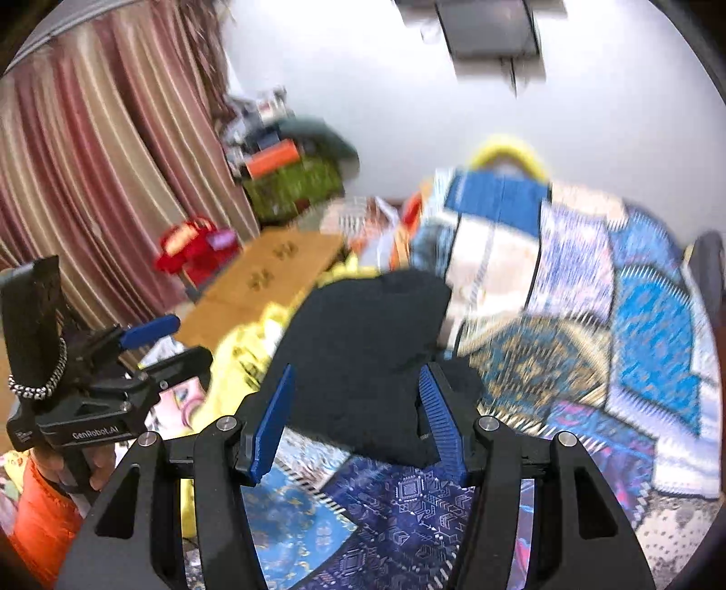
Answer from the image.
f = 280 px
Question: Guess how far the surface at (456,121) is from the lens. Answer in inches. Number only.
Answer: 41.3

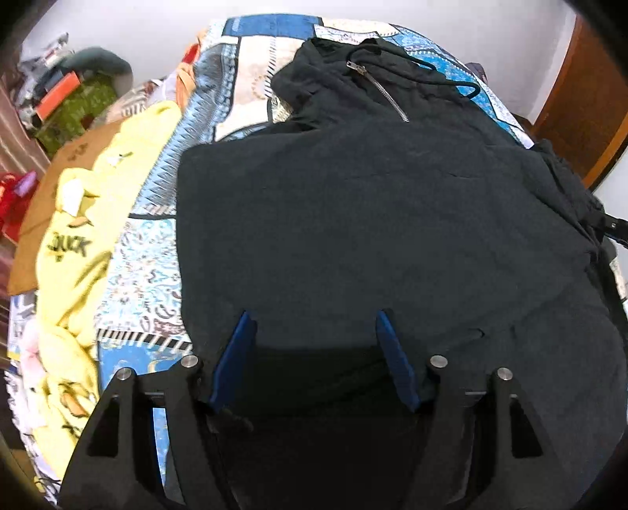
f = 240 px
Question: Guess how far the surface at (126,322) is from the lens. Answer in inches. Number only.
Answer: 5.9

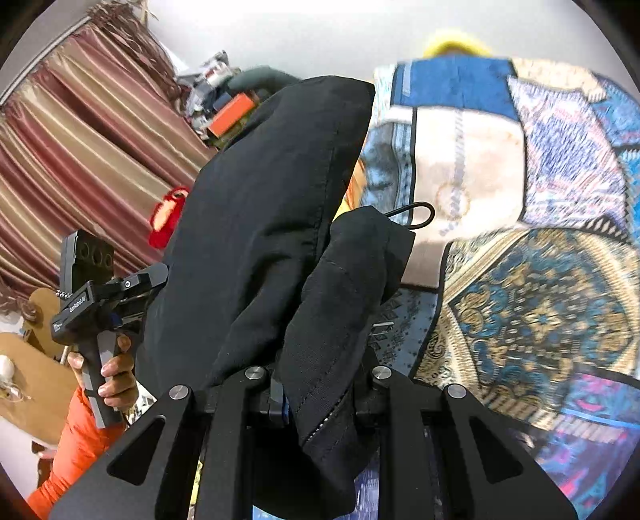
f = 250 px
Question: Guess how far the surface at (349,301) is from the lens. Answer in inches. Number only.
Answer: 3.6

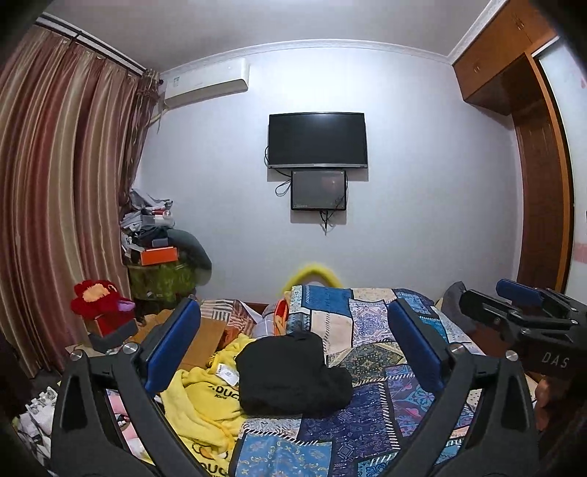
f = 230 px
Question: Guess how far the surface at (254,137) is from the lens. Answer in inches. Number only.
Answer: 64.4

